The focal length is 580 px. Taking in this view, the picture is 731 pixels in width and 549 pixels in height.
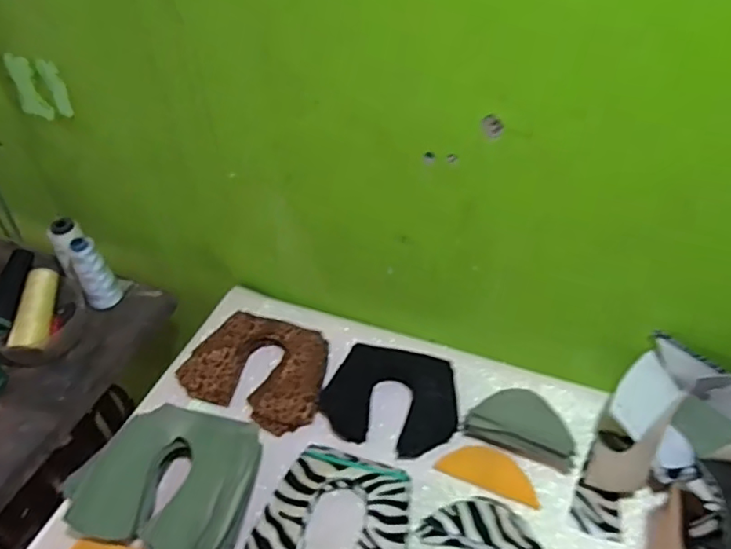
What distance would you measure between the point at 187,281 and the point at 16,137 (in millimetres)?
315

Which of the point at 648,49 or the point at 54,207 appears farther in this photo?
the point at 54,207

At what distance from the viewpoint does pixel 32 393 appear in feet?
2.538

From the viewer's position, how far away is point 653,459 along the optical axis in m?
0.570

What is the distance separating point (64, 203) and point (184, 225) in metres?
0.241

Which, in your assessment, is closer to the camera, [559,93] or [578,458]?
[559,93]

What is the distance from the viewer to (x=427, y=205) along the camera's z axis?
0.620m

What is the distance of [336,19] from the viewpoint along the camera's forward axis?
531mm

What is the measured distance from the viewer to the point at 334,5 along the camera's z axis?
1.712 feet

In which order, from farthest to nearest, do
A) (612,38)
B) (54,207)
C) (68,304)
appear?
1. (54,207)
2. (68,304)
3. (612,38)

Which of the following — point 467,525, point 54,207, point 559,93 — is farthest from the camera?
point 54,207

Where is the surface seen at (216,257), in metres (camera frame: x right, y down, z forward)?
(-0.214, -0.027, 0.851)

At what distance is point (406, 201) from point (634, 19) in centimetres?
28.5

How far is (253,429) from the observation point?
65.2 cm

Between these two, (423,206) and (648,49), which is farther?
(423,206)

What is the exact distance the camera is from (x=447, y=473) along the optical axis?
0.663m

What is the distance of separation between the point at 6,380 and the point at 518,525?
652 millimetres

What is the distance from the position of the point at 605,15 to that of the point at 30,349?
0.754m

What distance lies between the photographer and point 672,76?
458 mm

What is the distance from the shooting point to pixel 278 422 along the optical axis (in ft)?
2.286

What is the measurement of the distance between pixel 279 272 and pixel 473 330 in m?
0.281

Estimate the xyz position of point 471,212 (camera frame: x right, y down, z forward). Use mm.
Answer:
(114, -67, 605)

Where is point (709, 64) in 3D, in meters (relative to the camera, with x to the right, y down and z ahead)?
(0.278, -0.170, 0.440)
